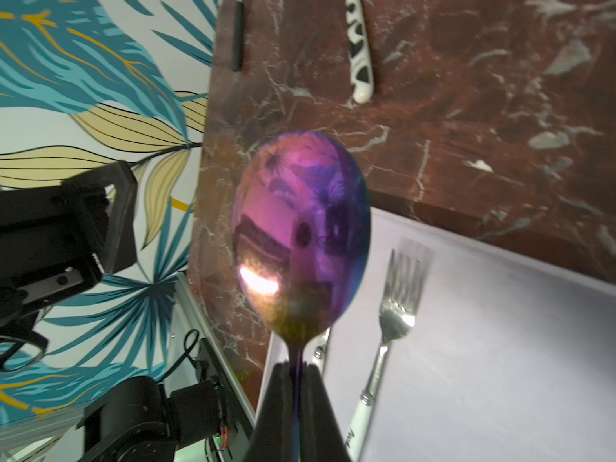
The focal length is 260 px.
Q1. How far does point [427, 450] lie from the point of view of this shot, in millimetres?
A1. 156 mm

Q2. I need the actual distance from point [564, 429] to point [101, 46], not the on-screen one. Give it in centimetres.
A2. 63.8 cm

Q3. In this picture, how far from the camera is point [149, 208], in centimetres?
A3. 52.4 cm

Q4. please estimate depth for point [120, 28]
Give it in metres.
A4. 0.418 m

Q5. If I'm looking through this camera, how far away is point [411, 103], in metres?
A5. 0.170 m

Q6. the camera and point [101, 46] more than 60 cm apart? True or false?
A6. false

